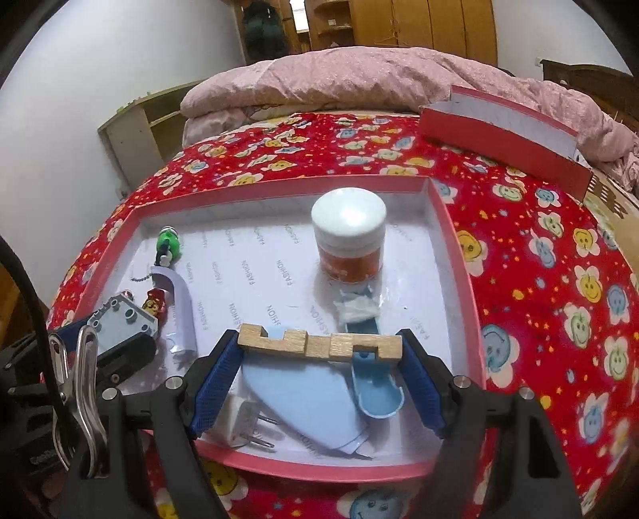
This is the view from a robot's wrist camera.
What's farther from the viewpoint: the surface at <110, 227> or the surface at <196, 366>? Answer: the surface at <110, 227>
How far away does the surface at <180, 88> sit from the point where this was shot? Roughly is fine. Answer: 1.01 meters
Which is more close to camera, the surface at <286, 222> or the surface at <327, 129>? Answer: the surface at <286, 222>
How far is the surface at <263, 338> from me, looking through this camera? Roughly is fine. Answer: 0.11 meters
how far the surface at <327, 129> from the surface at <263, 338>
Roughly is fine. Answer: 0.40 meters
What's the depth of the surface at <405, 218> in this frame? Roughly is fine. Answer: 0.18 meters
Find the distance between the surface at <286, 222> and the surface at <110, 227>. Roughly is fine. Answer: 0.29 meters
